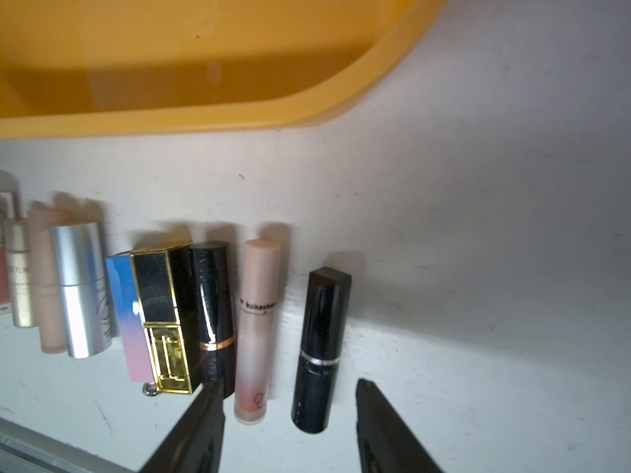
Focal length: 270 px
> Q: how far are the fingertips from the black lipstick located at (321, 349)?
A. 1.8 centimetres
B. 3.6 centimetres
B. 3.6 centimetres
